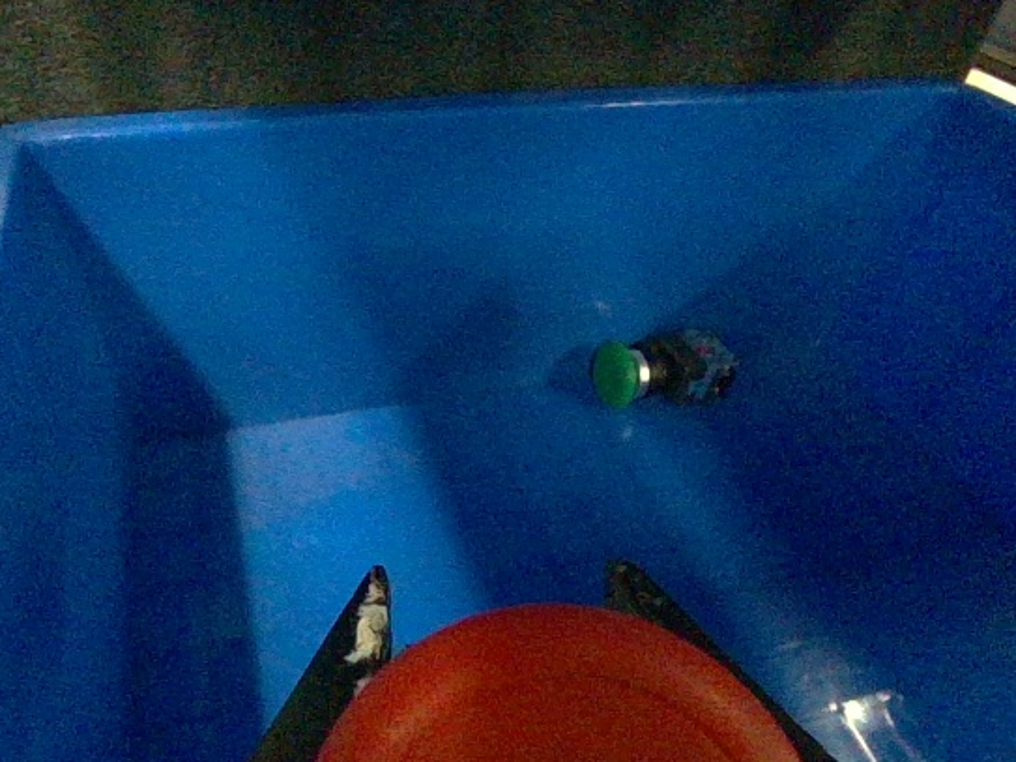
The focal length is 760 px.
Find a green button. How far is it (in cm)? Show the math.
Location: (661, 369)
Opposite edges: (591, 372), (735, 364)
Size in the image = √((735 − 591)² + (372 − 364)²) = 144 px
Real size ≈ 8.1 cm
Depth = focal length × real size ÷ size in the image = 760 × 8.1 ÷ 144 = 42.8 cm
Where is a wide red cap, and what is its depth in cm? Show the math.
Location: (567, 751)
Opposite edges: (333, 729), (781, 729)
Size in the image = 781 − 333 = 448 px
Real size ≈ 3.9 cm
Depth = focal length × real size ÷ size in the image = 760 × 3.9 ÷ 448 = 6.6 cm
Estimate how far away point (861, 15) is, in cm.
36.3
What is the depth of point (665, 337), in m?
0.435
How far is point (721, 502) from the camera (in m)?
0.390
